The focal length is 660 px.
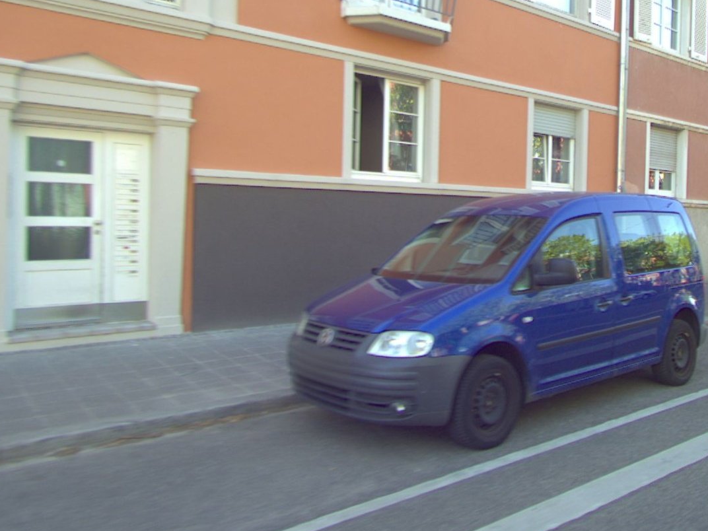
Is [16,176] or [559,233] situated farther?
[16,176]

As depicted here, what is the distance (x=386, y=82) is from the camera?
9.46 metres

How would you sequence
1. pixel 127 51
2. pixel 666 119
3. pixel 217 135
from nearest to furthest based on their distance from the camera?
pixel 127 51, pixel 217 135, pixel 666 119

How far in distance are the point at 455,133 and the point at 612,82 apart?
14.2ft

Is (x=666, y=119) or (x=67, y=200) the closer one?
(x=67, y=200)

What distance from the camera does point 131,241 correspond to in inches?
303

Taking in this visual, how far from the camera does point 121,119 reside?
7.32 m

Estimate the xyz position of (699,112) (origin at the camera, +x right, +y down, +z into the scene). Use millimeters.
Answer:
(7912, -3349, 14051)

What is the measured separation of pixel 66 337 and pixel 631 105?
1068cm

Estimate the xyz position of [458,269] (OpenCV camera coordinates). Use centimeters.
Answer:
(86, 3, 534)

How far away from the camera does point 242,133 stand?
8056mm

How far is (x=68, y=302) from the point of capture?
7381mm

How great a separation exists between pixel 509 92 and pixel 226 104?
16.2ft

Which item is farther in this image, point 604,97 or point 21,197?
point 604,97

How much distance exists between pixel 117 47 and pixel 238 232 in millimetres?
2336

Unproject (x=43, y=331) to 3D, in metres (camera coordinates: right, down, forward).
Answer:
(-3.14, 0.63, 7.19)

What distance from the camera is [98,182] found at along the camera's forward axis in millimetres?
7448

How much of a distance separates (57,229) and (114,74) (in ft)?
5.55

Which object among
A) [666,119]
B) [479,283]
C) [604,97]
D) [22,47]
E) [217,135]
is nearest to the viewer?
[479,283]

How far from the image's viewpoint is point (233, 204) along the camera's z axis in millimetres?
8014

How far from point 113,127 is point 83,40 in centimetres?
92

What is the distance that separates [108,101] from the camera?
7.16m

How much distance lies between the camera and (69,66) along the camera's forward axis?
692 cm
